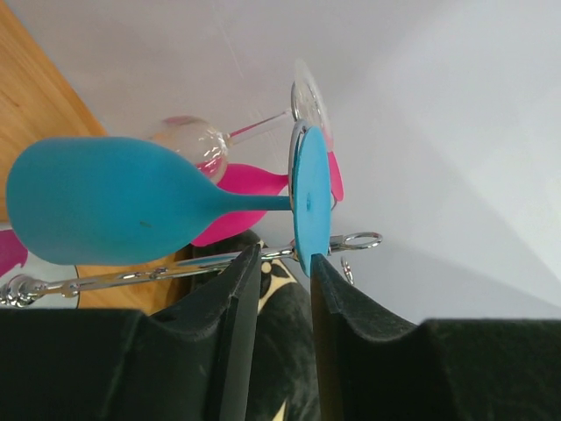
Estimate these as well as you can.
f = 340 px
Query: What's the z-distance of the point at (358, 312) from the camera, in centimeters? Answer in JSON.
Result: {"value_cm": 8.1}
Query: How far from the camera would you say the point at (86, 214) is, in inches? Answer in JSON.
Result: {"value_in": 6.9}
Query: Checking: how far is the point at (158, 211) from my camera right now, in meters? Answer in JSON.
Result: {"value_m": 0.179}
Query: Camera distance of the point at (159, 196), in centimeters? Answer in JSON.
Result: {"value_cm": 17.9}
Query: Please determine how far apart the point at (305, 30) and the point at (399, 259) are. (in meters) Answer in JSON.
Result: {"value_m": 0.526}
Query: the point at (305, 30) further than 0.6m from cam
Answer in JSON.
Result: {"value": false}
